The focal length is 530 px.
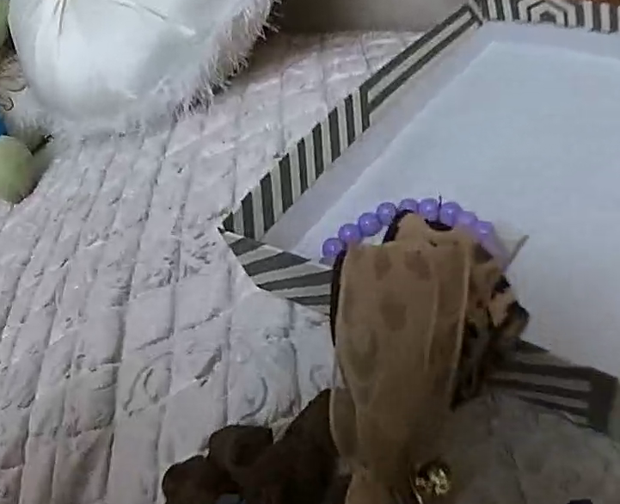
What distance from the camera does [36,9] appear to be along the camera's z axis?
43.4cm

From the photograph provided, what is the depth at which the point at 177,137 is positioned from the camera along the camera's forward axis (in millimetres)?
390

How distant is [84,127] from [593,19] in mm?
423

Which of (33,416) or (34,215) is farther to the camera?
(34,215)

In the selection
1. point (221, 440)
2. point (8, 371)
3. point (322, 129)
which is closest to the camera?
point (221, 440)

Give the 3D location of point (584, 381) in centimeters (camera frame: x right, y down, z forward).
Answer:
(6.6, 3.0, 11.2)

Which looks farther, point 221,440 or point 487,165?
point 487,165

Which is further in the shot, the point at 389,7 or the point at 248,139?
the point at 389,7

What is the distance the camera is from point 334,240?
21.9 centimetres

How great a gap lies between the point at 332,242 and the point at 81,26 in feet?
1.068

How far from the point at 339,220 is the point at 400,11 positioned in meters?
0.295

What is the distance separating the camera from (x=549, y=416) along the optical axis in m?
0.140

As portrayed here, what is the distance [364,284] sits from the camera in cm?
13.2

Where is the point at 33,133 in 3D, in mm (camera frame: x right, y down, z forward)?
(-322, -151, 545)

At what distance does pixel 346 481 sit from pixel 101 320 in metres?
0.177

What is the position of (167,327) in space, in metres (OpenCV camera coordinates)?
(-0.068, 0.033, 0.240)

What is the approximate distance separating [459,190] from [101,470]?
0.193 metres

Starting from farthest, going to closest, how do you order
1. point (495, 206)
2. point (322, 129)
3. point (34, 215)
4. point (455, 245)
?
point (34, 215) → point (322, 129) → point (495, 206) → point (455, 245)

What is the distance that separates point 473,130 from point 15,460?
0.280m

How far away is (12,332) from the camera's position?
303 millimetres

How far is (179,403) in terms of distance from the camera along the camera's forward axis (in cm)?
20.4

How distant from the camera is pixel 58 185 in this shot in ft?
1.461

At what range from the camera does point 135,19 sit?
1.179ft
